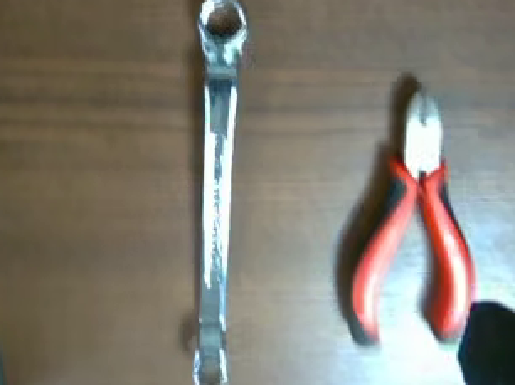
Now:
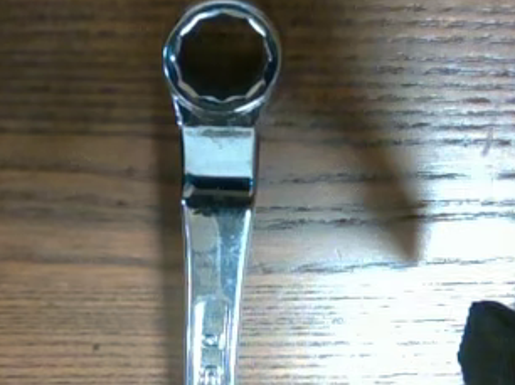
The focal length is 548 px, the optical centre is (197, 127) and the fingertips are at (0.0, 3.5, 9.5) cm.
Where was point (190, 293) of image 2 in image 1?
[208, 132]
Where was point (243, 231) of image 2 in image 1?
[232, 103]
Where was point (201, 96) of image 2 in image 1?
[212, 36]
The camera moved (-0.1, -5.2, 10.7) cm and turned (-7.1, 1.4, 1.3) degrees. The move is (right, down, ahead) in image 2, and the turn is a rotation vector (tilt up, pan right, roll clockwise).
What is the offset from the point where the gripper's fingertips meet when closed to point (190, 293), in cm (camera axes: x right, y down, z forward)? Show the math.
Same point in image 1: (208, 132)
Lens distortion: small
With the camera's turn undone = (208, 132) rotated by (7.1, -1.4, -1.3) degrees = (194, 64)
Parallax in y = 64 - 293 = -229 px
Pixels from centre = 64 - 127 = -63 px
Depth = (focal length × move down - pixels from centre × move ahead) / parallax = (548 × (-5.2) - (-63) × 10.7) / (-229) = (-2849.6 - (-674.1)) / (-229) = -2175.5 / (-229) = 9.5 cm
Right of the camera = (x - centre x) × depth / focal length = (190 - 197) × 9.5 / 548 = -0.1 cm
Down from the camera = (y - centre y) × depth / focal length = (293 - 127) × 9.5 / 548 = 2.9 cm
From the fingertips = (right, down, depth) - fingertips = (-0.1, 2.9, 9.5) - (0.0, 3.5, 9.5) = (-0.1, -0.6, 0.0) cm
Would closing now pinch that exact spot? yes
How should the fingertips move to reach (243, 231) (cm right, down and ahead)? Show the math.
Same point in image 1: (232, 103)
Lens distortion: small
With the camera's turn undone = (232, 103) rotated by (7.1, -1.4, -1.3) degrees = (218, 34)
Parallax in y = 34 - 231 = -197 px
Pixels from centre = 34 - 127 = -93 px
Depth = (focal length × move down - pixels from centre × move ahead) / parallax = (548 × (-5.2) - (-93) × 10.7) / (-197) = (-2849.6 - (-995.1)) / (-197) = -1854.5 / (-197) = 9.4 cm
Right of the camera = (x - centre x) × depth / focal length = (243 - 197) × 9.4 / 548 = 0.8 cm
Down from the camera = (y - centre y) × depth / focal length = (231 - 127) × 9.4 / 548 = 1.8 cm
From the fingertips = (right, down, depth) - fingertips = (0.8, 1.8, 9.4) - (0.0, 3.5, 9.5) = (0.8, -1.7, -0.1) cm
Would closing now pinch that exact spot? maybe
